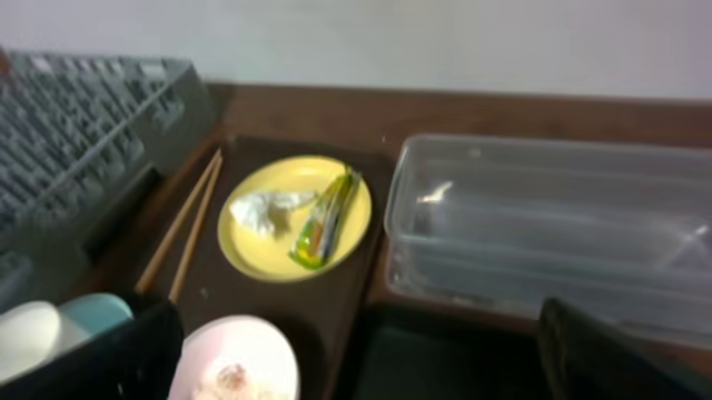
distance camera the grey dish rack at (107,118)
62.7 cm

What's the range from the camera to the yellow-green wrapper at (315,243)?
40.0 cm

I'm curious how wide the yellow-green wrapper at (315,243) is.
3.8 cm

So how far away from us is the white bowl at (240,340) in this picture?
32.6 cm

